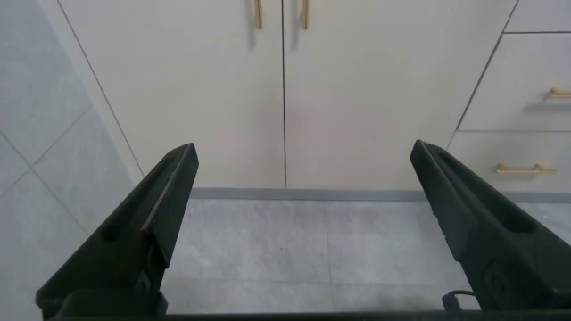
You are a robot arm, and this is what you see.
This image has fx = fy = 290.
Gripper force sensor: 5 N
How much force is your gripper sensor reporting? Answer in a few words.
It reads 5 N.
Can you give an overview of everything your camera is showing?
I'm looking at pale cabinets with slim metallic handles, with what look like drawers on the right. Below and to the left are large grey tiles. The two dark fingers of a gripper reach in from the lower corners, with nothing held between them.
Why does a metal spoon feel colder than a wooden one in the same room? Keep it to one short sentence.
Metal conducts heat away from your hand faster than wood does.
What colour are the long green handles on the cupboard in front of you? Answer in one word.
Gold
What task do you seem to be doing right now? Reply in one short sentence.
I seem to be facing some closed cabinets with nothing in my gripper, perhaps about to open one.
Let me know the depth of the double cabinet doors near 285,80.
Somewhere near 24.7 inches.
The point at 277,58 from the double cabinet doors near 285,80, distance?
About 2.1 inches.
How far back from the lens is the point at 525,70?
Around 23.7 inches.
